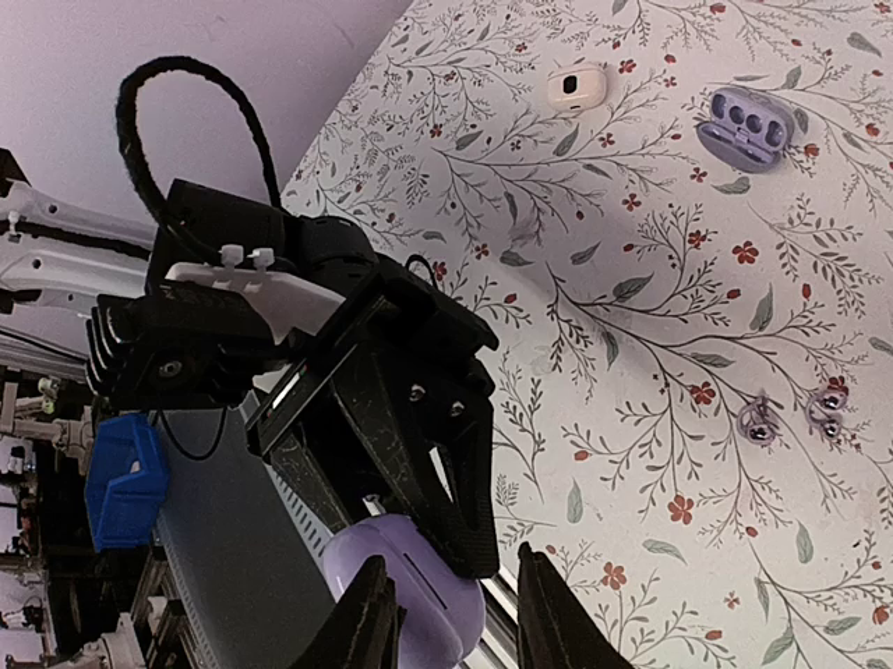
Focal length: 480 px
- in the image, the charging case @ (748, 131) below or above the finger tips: Above
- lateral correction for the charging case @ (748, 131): Right
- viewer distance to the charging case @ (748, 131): 257 millimeters
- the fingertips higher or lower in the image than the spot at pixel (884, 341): Lower
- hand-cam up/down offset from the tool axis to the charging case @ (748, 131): 100 millimeters up
